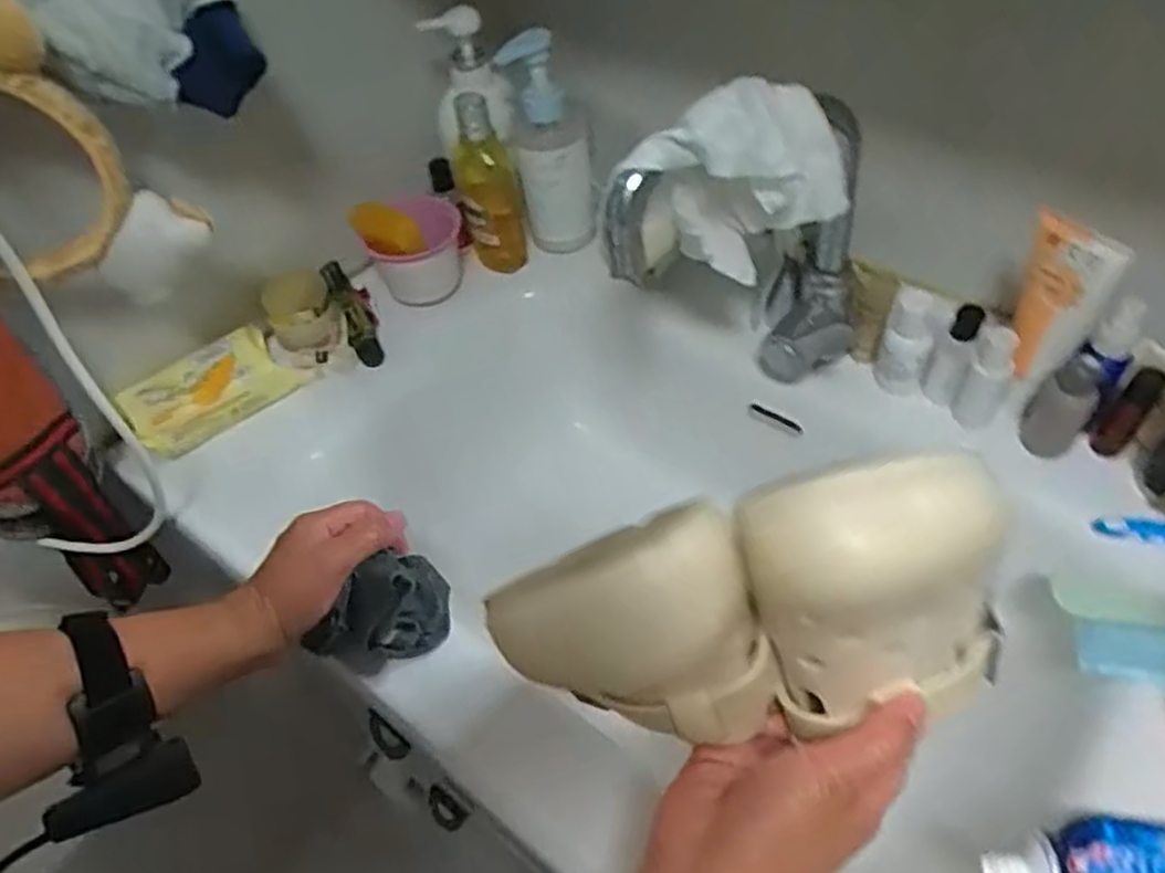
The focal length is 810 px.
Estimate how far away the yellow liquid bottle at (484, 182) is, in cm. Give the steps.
Edges: (468, 91), (506, 274)
True span ≈ 16.5 cm
Span in pixels = √((506 − 468)² + (274 − 91)²) = 187 px
Distance from the camera = focal length × true span ÷ span in pixels = 810 × 16.5 ÷ 187 = 71.5 cm
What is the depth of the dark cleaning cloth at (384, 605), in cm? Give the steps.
Edges: (430, 562), (350, 668)
True span ≈ 8.0 cm
Span in pixels = √((430 − 350)² + (668 − 562)²) = 133 px
Distance from the camera = focal length × true span ÷ span in pixels = 810 × 8.0 ÷ 133 = 48.7 cm
